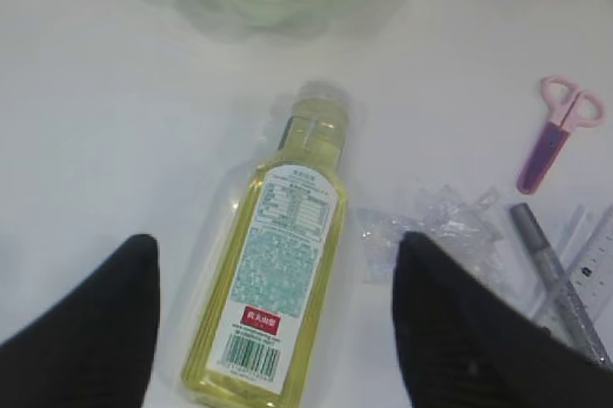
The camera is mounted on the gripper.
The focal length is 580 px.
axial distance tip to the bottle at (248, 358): 11.7 centimetres
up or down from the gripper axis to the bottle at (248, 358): Down
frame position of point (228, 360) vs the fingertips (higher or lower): Lower
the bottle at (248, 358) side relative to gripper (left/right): Left
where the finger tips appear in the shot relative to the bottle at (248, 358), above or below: Above
